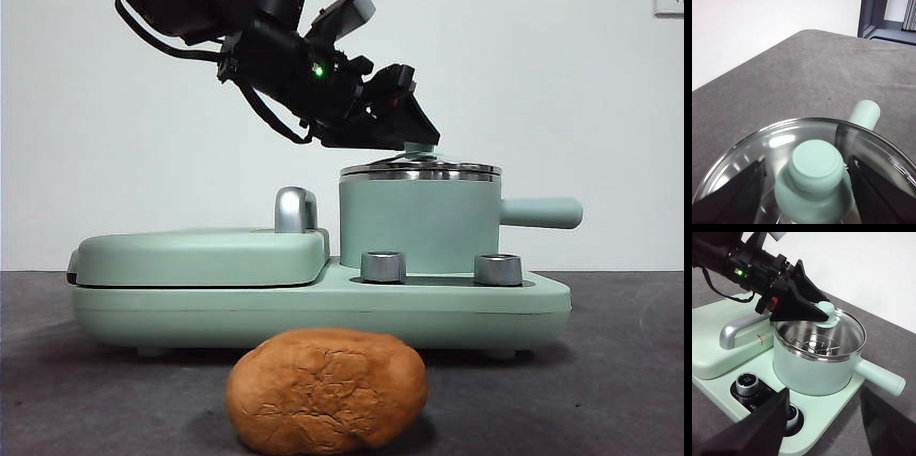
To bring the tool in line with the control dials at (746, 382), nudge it left.
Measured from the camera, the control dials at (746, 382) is 330 mm away.
